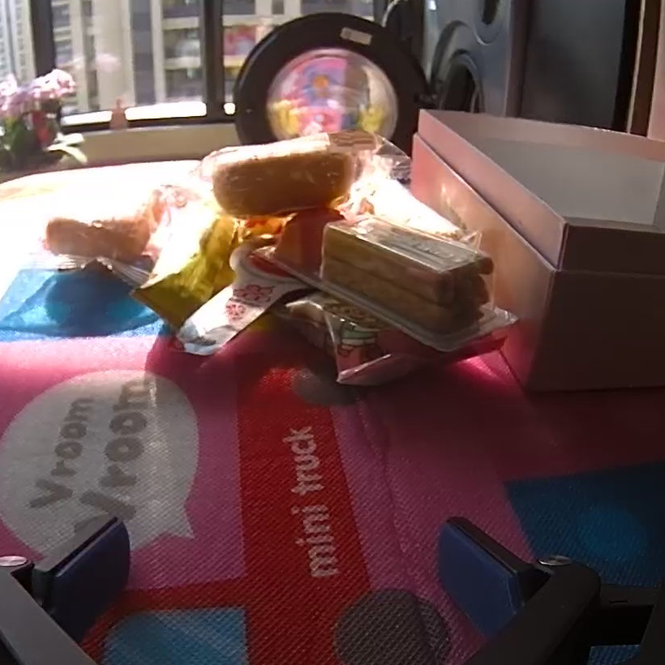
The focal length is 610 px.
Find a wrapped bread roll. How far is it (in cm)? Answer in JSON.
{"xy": [281, 174], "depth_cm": 26.6}
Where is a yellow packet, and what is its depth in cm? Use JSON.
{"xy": [189, 281], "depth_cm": 25.7}
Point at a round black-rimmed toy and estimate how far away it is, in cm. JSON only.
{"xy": [331, 90], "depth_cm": 143.6}
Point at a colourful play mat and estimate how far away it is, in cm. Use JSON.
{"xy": [319, 435], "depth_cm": 20.7}
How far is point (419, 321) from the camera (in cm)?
21.9
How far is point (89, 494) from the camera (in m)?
0.184
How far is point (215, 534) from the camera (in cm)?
17.3
